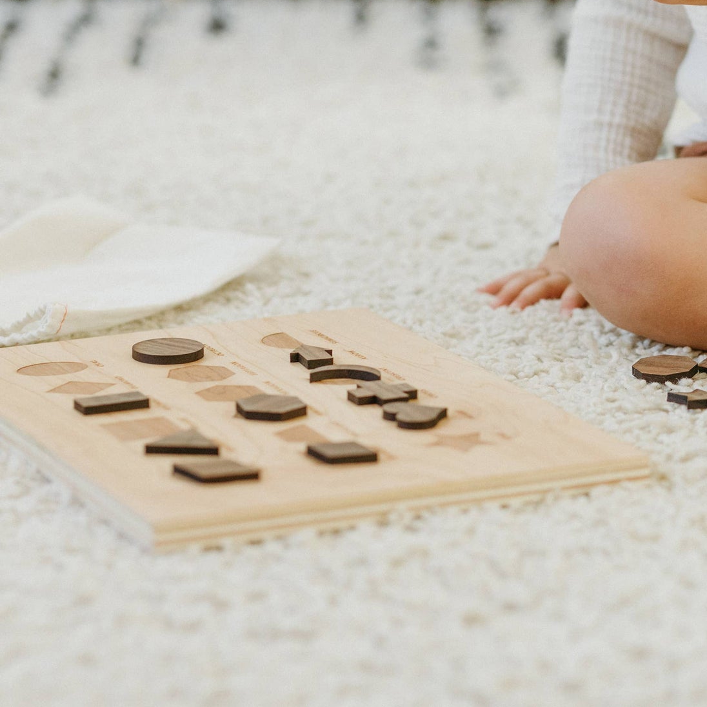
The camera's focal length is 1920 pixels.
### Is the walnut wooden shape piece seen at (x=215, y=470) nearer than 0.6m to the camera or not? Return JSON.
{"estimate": false}

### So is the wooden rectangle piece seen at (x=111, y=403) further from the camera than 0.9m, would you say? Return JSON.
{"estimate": true}

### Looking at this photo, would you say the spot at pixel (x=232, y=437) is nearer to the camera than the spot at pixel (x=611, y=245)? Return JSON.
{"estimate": true}

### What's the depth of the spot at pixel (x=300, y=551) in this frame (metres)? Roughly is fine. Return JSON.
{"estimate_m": 0.95}

